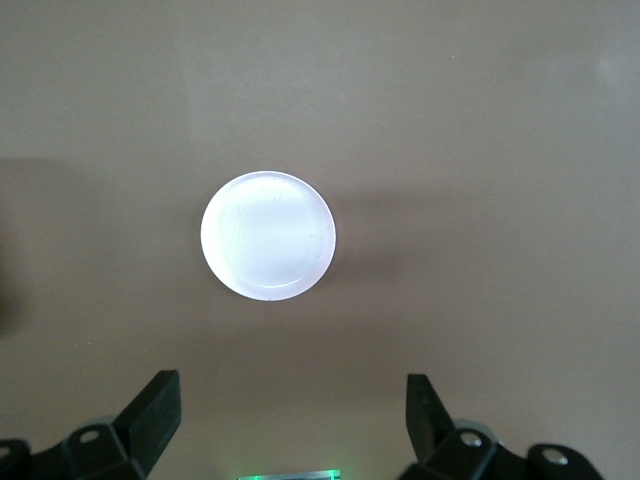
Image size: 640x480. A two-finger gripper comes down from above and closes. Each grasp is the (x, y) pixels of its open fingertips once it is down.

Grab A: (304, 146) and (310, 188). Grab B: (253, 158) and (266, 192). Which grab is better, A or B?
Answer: B

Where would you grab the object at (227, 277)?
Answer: [[262, 308], [273, 274]]

